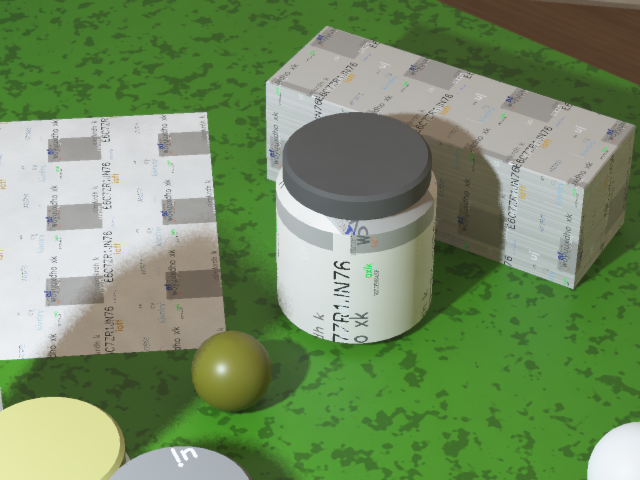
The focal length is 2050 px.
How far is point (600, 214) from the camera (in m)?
1.091
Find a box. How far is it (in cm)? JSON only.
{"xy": [485, 147], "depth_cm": 107.8}
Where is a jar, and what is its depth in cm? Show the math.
Position in the image: (355, 228)
Edges: (356, 112), (356, 343)
Span in pixels = 343 - 112 = 231 px
Real span: about 11.8 cm
Distance from the camera = focal length * real span / span in pixels = 2050 * 11.8 / 231 = 104.7 cm
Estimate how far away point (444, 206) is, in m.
1.107
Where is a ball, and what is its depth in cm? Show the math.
Position in the image: (231, 371)
Edges: (203, 342), (259, 399)
Span in pixels = sqrt((259 - 203)^2 + (399 - 342)^2) = 80 px
Real span: about 3.9 cm
Distance from the camera = focal length * real span / span in pixels = 2050 * 3.9 / 80 = 99.9 cm
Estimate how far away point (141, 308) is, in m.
1.078
